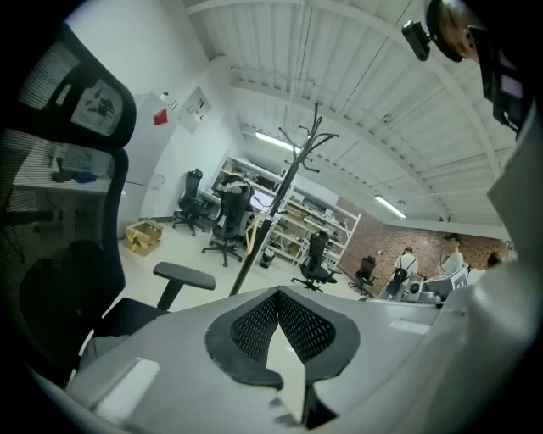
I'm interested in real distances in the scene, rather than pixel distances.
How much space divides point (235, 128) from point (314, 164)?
7.584ft

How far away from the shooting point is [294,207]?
314.6cm

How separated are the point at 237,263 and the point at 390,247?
14.783 feet

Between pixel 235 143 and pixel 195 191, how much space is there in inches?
75.80

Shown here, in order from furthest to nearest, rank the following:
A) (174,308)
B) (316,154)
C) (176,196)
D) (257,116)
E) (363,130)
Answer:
(316,154) → (257,116) → (176,196) → (363,130) → (174,308)

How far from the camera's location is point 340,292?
252.6cm

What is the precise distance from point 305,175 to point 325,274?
9.625ft

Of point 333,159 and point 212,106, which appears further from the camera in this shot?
point 333,159

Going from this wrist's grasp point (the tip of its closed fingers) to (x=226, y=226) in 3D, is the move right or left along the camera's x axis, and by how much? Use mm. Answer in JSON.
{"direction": "left", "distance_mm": 661}

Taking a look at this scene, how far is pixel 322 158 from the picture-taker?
10.435 feet

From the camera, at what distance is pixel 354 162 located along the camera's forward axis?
101.89 inches

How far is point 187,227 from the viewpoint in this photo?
88.18 inches

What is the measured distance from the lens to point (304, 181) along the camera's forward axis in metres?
4.167

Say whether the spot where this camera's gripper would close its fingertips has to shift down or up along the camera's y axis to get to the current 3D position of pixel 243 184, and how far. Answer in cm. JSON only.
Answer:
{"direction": "up", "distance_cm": 48.6}

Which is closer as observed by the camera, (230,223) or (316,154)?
(230,223)

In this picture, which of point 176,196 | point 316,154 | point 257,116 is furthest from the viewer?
point 316,154

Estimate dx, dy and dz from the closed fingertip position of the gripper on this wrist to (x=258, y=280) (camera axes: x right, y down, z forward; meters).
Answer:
(-0.252, 0.892, 1.720)

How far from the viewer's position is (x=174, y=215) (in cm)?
214.3

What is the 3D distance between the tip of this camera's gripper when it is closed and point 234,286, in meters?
0.828

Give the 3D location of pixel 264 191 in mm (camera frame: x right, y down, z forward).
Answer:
(-246, -654, 3077)

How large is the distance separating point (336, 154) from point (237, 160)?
8.295 ft

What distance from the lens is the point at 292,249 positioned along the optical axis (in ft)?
10.782

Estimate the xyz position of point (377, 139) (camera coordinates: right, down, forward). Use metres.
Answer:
(1.686, -1.295, 1.581)

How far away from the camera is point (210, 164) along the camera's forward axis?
2675 mm

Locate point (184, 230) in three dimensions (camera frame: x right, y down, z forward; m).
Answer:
(-1.655, 0.225, 2.086)

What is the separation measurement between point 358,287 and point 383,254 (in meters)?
1.413

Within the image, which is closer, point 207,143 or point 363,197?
point 207,143
